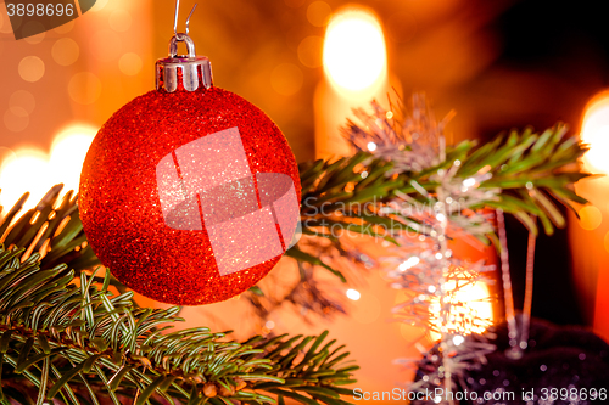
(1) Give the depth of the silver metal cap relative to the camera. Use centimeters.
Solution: About 17.3 cm.
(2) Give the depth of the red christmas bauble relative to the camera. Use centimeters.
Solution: About 16.4 cm.
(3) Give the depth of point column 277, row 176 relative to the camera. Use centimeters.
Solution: About 17.3 cm.
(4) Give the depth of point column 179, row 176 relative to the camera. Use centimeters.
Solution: About 16.4 cm.
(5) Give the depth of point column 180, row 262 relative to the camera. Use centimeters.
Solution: About 17.1 cm.
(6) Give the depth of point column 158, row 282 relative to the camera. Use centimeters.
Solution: About 17.5 cm.
